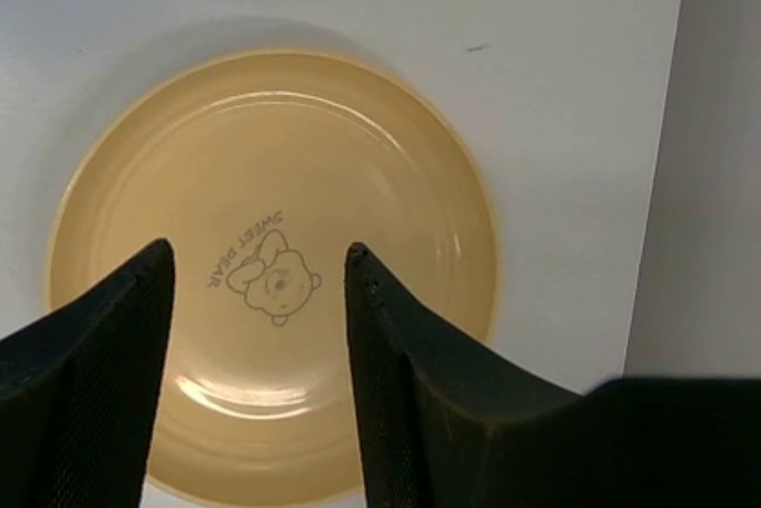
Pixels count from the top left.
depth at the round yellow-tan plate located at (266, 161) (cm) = 31.7
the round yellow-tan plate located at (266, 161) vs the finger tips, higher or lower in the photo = higher
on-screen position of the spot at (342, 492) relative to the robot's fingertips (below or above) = below
